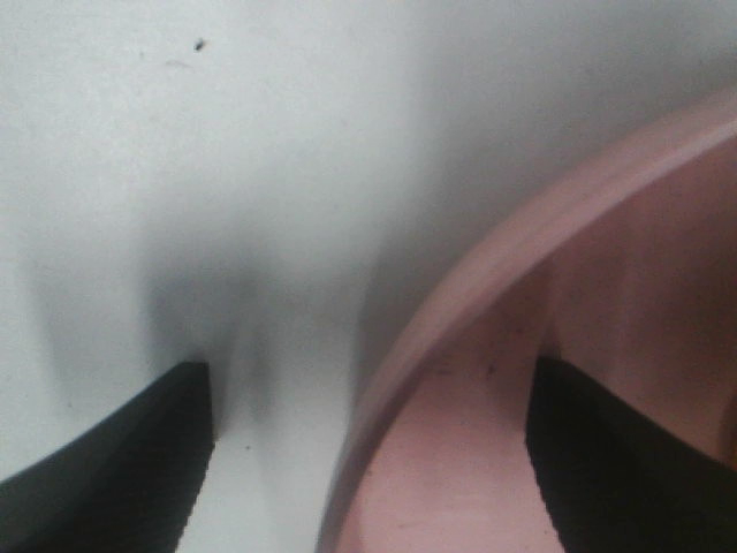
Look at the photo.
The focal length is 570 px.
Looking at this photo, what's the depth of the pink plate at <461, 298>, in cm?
12
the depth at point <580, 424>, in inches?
4
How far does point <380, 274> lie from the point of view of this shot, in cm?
12
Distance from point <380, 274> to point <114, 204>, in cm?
5
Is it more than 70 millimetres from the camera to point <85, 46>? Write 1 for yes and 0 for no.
1
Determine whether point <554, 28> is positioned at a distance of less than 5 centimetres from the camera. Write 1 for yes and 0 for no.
0
